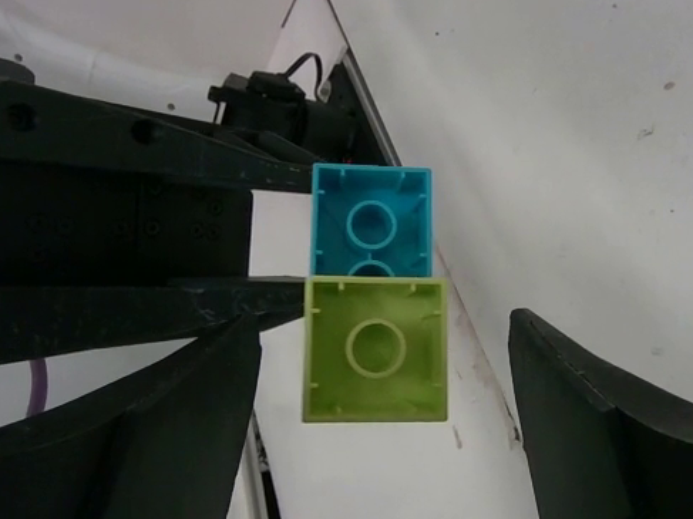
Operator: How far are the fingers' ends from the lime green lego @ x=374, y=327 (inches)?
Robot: 0.8 in.
